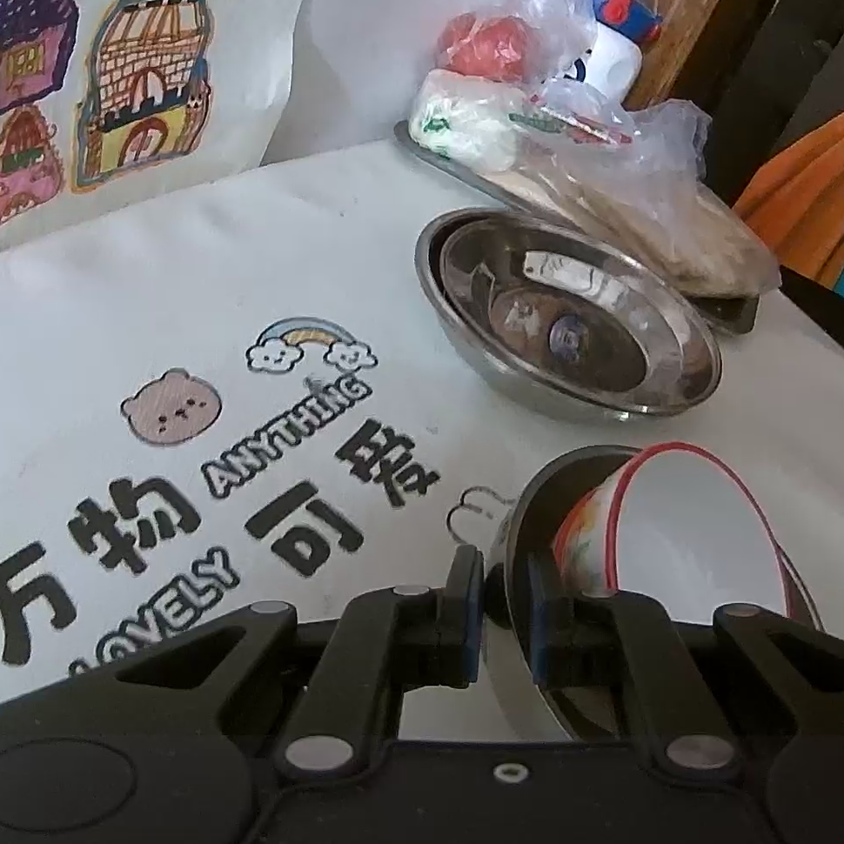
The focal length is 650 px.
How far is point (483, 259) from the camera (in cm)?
34.4
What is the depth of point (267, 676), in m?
0.079
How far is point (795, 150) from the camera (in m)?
0.782
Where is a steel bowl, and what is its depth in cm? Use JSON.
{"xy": [573, 330], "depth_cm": 35.0}
